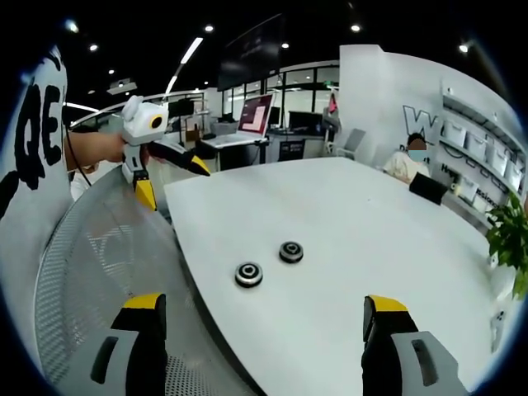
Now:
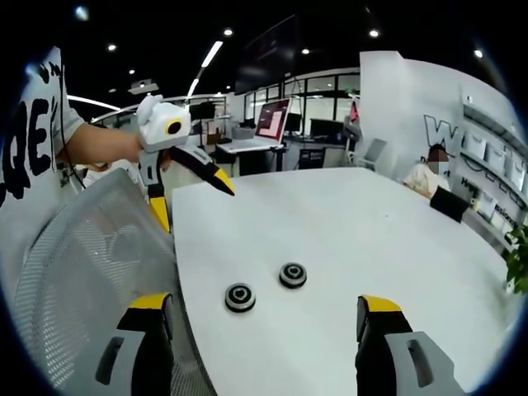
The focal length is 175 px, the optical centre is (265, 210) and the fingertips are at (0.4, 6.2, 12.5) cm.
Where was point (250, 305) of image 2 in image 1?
[258, 280]
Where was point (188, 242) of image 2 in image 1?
[188, 229]
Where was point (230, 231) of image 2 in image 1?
[227, 218]
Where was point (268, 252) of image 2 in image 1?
[265, 234]
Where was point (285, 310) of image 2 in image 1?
[289, 282]
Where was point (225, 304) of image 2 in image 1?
[235, 280]
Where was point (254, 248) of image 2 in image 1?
[252, 231]
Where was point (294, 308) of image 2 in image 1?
[297, 280]
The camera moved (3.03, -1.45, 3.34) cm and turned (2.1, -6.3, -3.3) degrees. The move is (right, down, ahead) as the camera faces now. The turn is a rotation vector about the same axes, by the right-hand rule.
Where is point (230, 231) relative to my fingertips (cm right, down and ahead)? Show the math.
Same point in image 1: (227, 218)
Lens distortion: small
Corrected for the turn = (227, 218) rotated by (-2.1, 6.3, 3.3) degrees = (246, 223)
Parallax in x = 246 - 230 = 16 px
Pixels from centre = 246 - 265 = -19 px
Depth = (focal length * move right - pixels from centre * move ahead) / parallax = (175 * 3.03 - (-19) * 3.34) / 16 = (530.25 - (-63.46)) / 16 = 593.71 / 16 = 37.1 cm
Right of the camera = (x - centre x) * depth / focal length = (230 - 265) * 37.1 / 175 = -7.4 cm
Down from the camera = (y - centre y) * depth / focal length = (231 - 210) * 37.1 / 175 = 4.5 cm
From the fingertips = (right, down, depth) - fingertips = (-7.4, 4.5, 37.1) - (0.4, 6.2, 12.5) = (-7.8, -1.7, 24.6) cm
Would the fingertips close on that exact spot? no
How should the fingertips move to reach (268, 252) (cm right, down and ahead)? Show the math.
Same point in image 1: (265, 234)
Lens distortion: small
Corrected for the turn = (265, 234) rotated by (-2.1, 6.3, 3.3) degrees = (283, 241)
Parallax in x = 283 - 268 = 15 px
Pixels from centre = 283 - 265 = 18 px
Depth = (focal length * move right - pixels from centre * move ahead) / parallax = (175 * 3.03 - 18 * 3.34) / 15 = (530.25 - 60.12) / 15 = 470.13 / 15 = 31.3 cm
Right of the camera ≈ 0.6 cm
Down from the camera ≈ 7.7 cm
From the fingertips = (right, down, depth) - fingertips = (0.6, 7.7, 31.3) - (0.4, 6.2, 12.5) = (0.2, 1.5, 18.8) cm
Would the fingertips close on that exact spot? no
